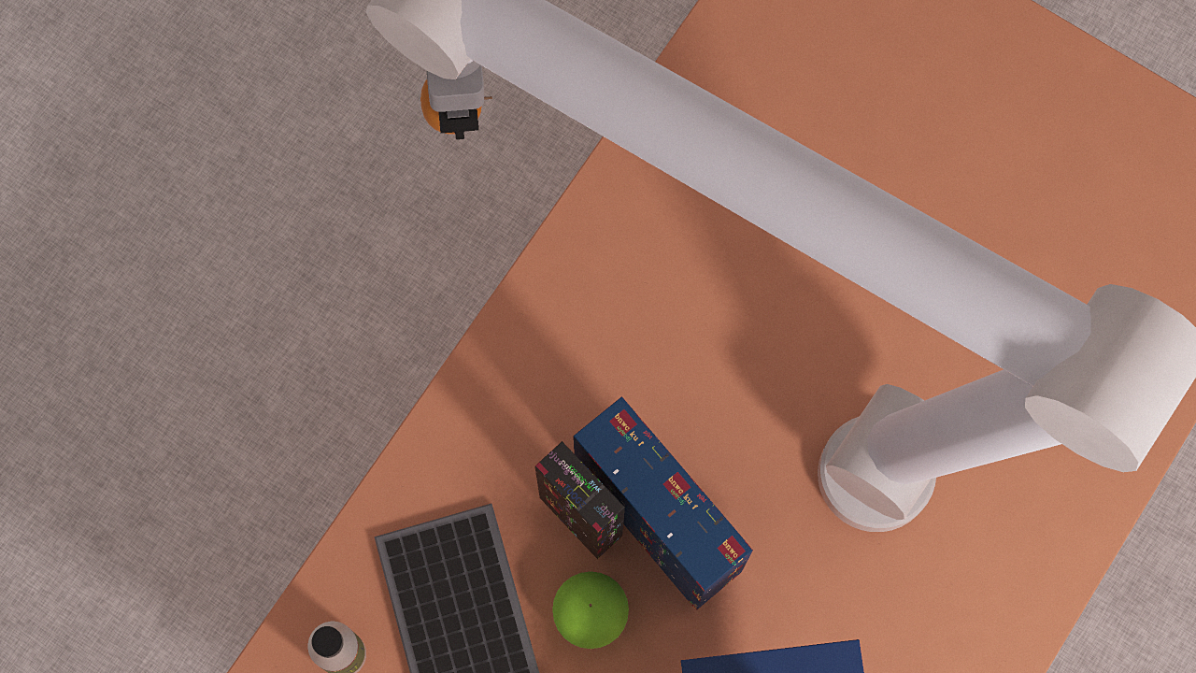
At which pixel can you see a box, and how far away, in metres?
[662, 504], 1.985 metres

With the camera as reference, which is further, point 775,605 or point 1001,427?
point 775,605

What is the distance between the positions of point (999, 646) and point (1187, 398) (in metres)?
0.346

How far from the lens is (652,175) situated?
2244 mm

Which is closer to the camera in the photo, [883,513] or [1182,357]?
[1182,357]

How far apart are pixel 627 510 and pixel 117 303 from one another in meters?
1.097

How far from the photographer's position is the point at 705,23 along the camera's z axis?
90.16 inches

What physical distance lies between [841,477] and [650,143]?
581 mm

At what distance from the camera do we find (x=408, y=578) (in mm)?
2114

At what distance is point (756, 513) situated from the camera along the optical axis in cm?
214.9

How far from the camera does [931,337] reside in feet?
7.210

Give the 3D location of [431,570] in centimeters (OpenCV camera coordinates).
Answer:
(-17.6, 24.8, 211.6)

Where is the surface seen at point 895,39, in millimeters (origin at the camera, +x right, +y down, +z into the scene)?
(340, -339, 2285)

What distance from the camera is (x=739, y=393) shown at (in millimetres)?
2182

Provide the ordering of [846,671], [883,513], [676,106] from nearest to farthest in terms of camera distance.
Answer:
[676,106] → [846,671] → [883,513]

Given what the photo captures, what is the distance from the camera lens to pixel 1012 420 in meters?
1.594

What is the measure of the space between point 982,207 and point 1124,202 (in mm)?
159

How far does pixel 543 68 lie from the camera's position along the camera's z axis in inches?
62.78
